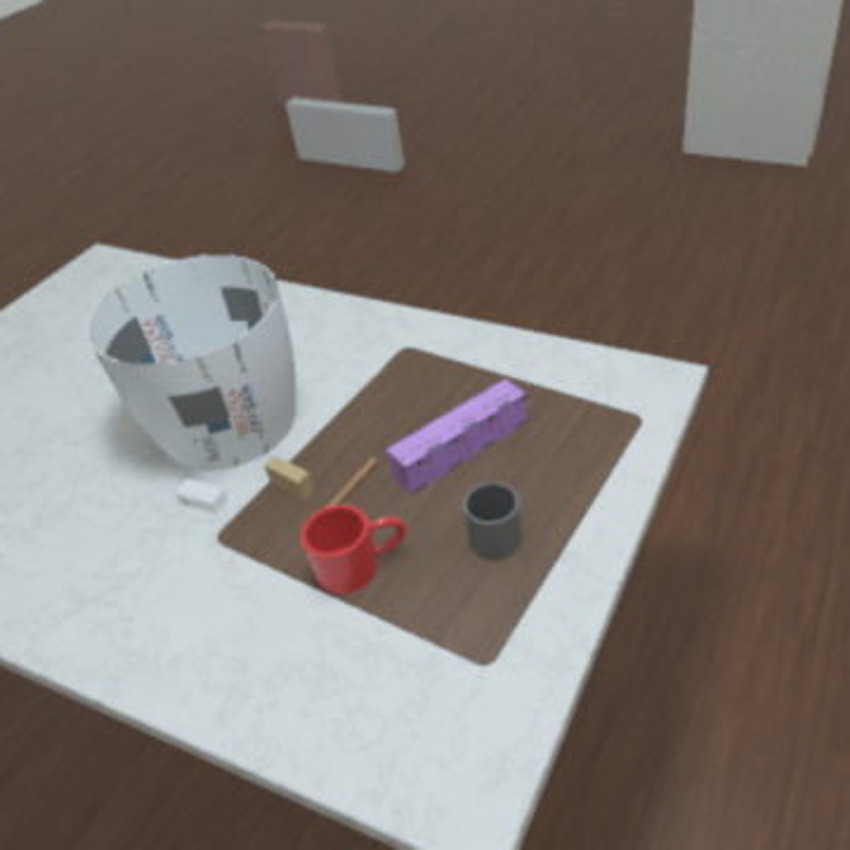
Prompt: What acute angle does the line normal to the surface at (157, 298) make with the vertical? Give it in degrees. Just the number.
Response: 88

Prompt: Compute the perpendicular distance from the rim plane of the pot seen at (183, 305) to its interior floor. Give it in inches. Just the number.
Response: 7.2

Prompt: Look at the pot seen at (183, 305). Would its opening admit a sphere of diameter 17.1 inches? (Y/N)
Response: N

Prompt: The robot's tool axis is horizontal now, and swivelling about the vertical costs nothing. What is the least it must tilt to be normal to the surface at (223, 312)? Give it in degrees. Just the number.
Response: 5

